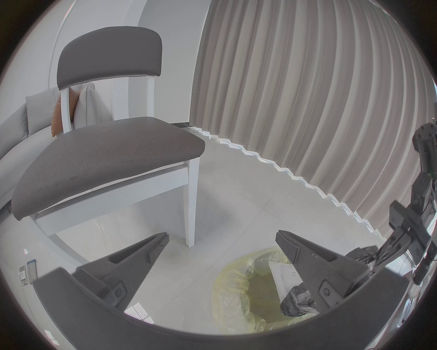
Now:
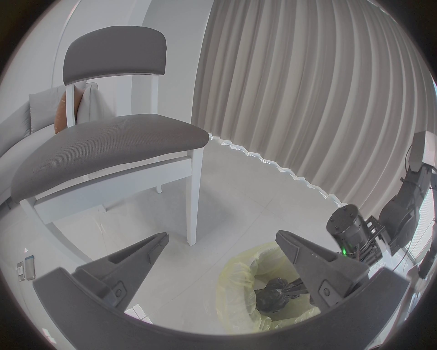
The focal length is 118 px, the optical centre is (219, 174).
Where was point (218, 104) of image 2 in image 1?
[216, 102]
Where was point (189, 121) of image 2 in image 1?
[187, 119]
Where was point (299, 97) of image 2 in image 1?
[298, 96]
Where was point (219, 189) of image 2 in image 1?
[217, 190]
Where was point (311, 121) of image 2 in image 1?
[310, 121]
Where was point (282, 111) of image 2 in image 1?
[281, 110]
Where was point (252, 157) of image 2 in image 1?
[250, 156]
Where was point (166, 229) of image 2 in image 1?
[166, 230]
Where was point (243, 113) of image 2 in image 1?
[241, 112]
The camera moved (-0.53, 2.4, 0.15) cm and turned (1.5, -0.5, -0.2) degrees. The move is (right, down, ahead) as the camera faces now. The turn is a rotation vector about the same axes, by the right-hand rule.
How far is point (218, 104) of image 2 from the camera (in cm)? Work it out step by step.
Same point in image 1: (216, 102)
Lens distortion: too large to triangulate
Estimated depth ≈ 148.4 cm
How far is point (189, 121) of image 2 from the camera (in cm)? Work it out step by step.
Same point in image 1: (187, 119)
Lens distortion: too large to triangulate
Estimated depth ≈ 196.0 cm
